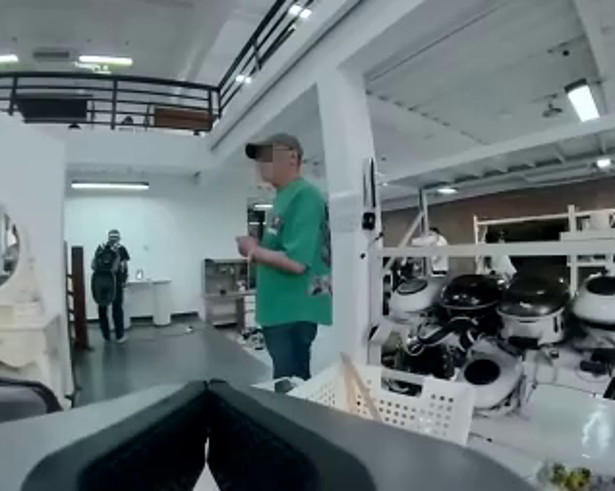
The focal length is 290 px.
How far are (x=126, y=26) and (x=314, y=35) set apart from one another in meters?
4.544

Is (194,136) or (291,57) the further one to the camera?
(194,136)

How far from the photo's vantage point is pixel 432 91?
2743 millimetres

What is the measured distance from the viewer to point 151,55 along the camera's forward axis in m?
4.774

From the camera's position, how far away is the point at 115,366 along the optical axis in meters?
2.362

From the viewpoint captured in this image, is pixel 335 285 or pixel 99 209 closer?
pixel 335 285

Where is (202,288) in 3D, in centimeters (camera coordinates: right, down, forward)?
(-170.6, 74.2, 458.4)

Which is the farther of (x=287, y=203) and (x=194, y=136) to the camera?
(x=194, y=136)

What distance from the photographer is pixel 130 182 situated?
3732mm

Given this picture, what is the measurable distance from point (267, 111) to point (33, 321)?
2495mm

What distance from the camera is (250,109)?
273.7 cm

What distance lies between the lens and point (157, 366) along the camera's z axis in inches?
101.69

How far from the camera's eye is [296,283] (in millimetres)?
1265

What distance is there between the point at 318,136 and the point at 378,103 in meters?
0.927

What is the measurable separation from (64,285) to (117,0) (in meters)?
4.791

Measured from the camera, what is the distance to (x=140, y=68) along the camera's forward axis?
508.6cm

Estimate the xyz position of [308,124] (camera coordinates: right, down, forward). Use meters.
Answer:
(0.056, -1.358, 3.230)

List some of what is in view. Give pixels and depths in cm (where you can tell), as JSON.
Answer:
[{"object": "container", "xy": [418, 403], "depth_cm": 50.1}, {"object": "hanger", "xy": [352, 387]}]
